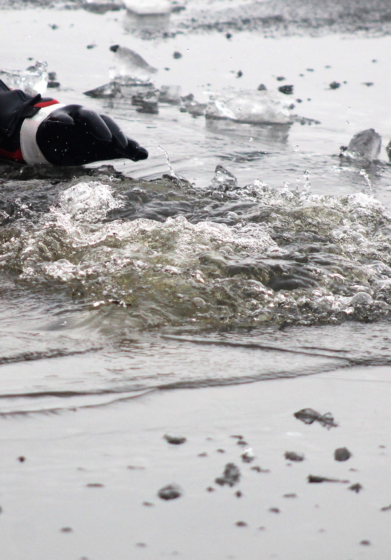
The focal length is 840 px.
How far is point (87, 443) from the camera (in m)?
0.980
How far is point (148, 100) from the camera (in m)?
2.157
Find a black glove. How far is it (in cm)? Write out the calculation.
Pixel: (84, 138)
Edge pixels: (37, 130), (146, 149)
Size in the image = √((146 - 37)² + (149 - 130)²) = 111 px
Real size ≈ 20.1 cm
Depth = focal length · real size / size in the image = 840 · 20.1 / 111 = 152.1 cm
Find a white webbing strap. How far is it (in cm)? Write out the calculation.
Pixel: (31, 136)
Edge pixels: (27, 163), (42, 107)
Size in the image = √((42 - 27)² + (163 - 107)²) = 58 px
Real size ≈ 10.6 cm
Depth = focal length · real size / size in the image = 840 · 10.6 / 58 = 153.5 cm
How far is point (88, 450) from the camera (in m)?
0.974
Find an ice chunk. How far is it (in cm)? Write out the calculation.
Pixel: (248, 107)
Edge pixels: (208, 103), (289, 111)
Size in the image = √((289 - 208)² + (111 - 103)²) = 81 px
Real size ≈ 19.8 cm
Depth = focal length · real size / size in the image = 840 · 19.8 / 81 = 205.3 cm
